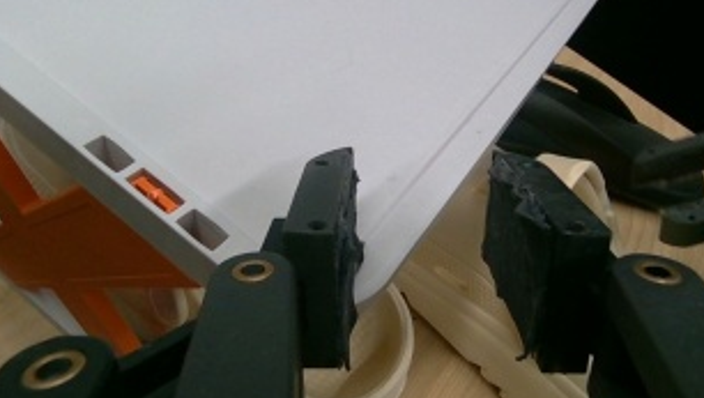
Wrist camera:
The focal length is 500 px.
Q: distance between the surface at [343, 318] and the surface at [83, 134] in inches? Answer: Looks like 2.7 in.
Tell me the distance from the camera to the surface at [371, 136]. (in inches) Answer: Its depth is about 5.3 in.
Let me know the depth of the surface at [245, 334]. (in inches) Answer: Roughly 2.4 in from the viewpoint.
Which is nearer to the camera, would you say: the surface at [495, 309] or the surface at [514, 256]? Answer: Looks like the surface at [514, 256].
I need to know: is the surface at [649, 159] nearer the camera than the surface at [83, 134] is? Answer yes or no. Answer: no
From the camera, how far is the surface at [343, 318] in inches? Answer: Its depth is about 3.2 in.
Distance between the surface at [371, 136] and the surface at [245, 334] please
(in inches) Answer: I'd say 3.2 in.
